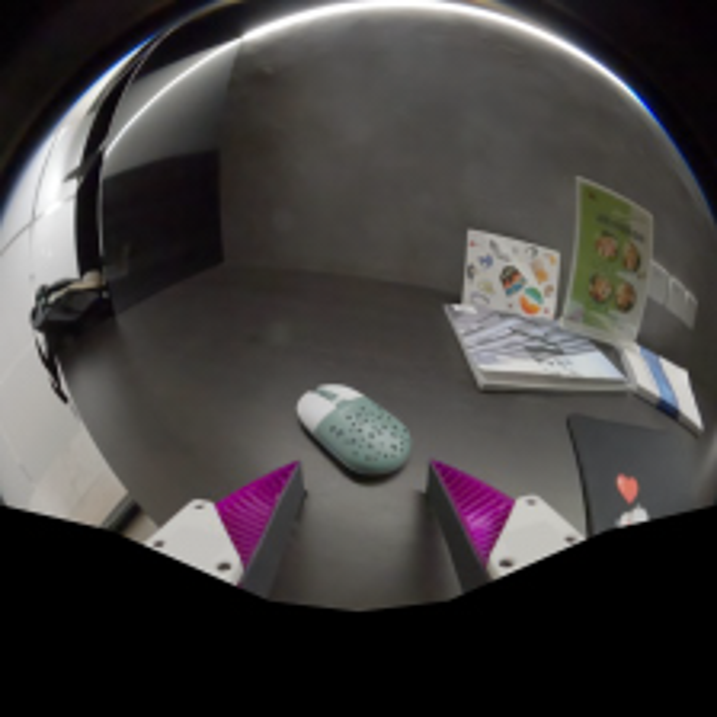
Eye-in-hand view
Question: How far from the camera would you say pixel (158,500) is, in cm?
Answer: Approximately 15.2 centimetres

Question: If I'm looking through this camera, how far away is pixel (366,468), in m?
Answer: Approximately 0.194 metres

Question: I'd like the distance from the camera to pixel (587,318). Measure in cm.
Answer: Approximately 40.5 centimetres

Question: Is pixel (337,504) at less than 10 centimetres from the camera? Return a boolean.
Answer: False

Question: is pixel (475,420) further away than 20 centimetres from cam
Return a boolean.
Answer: True

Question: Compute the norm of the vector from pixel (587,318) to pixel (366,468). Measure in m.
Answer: Approximately 0.515 metres

